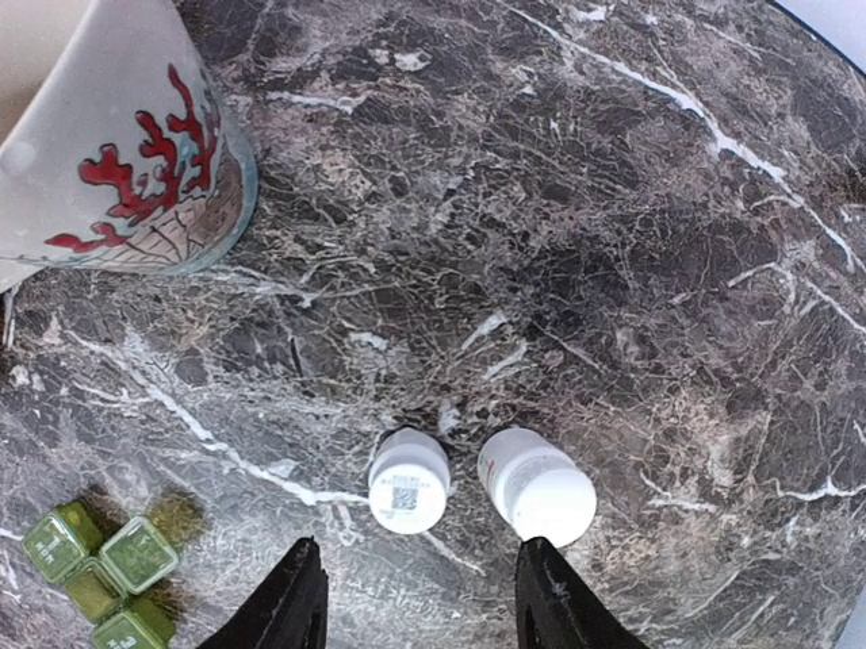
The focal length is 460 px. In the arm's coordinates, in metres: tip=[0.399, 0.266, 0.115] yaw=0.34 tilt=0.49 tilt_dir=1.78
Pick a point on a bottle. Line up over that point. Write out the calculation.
Bottle: at (533, 483)
Where the gripper would land: (412, 492)
Offset right in the picture ≈ 0.037 m
Offset up in the picture ≈ 0.004 m
Picture right, in the arm's axes = (cos(yaw), sin(yaw)) = (cos(0.34), sin(0.34)) = (0.943, 0.333)
Picture up, in the arm's axes = (-sin(yaw), cos(yaw)) = (-0.333, 0.943)
Move = offset right * picture right + offset up * picture up = 0.037 * (0.943, 0.333) + 0.004 * (-0.333, 0.943) = (0.034, 0.016) m
Target = tip + move = (0.399, 0.266) + (0.034, 0.016) = (0.433, 0.282) m
Length of the move = sqrt(0.034^2 + 0.016^2) = 0.038 m
Lined up already (within 0.02 m)? 0.038 >= 0.02, so no
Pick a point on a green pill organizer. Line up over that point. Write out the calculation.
Green pill organizer: at (64, 537)
Where the gripper would land: (412, 492)
Offset right in the picture ≈ -0.165 m
Offset up in the picture ≈ -0.044 m
Picture right, in the arm's axes = (cos(yaw), sin(yaw)) = (cos(0.34), sin(0.34)) = (0.943, 0.333)
Picture up, in the arm's axes = (-sin(yaw), cos(yaw)) = (-0.333, 0.943)
Move = offset right * picture right + offset up * picture up = -0.165 * (0.943, 0.333) + (-0.044) * (-0.333, 0.943) = (-0.141, -0.096) m
Target = tip + move = (0.399, 0.266) + (-0.141, -0.096) = (0.258, 0.170) m
Length of the move = sqrt((-0.141)^2 + (-0.096)^2) = 0.171 m
Lined up already (within 0.02 m)? 0.171 >= 0.02, so no
